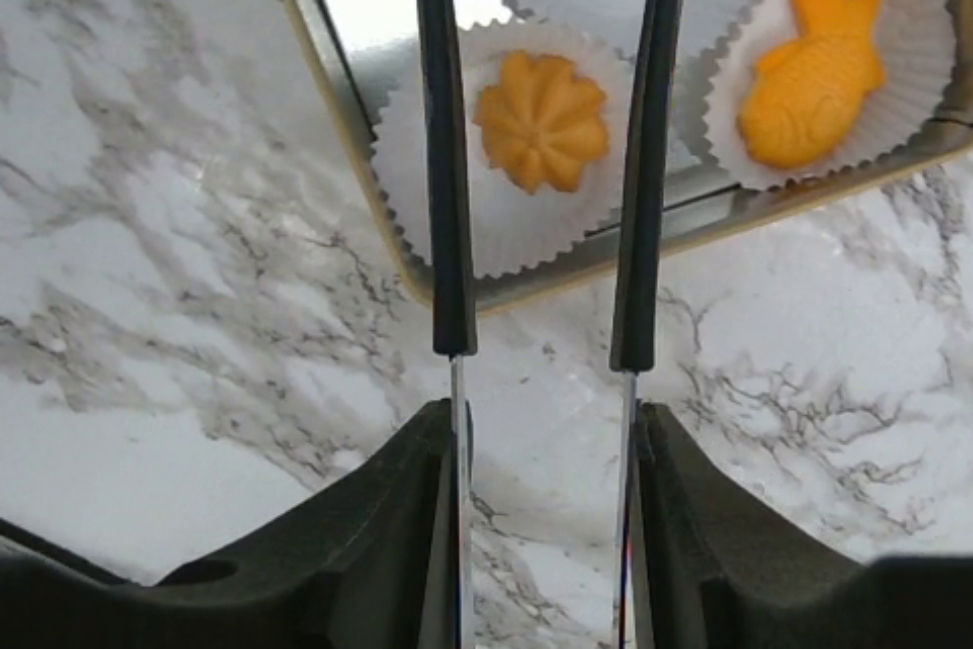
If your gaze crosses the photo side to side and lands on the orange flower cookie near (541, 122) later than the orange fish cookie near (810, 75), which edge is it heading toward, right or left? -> left
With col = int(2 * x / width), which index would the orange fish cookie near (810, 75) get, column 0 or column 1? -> column 1
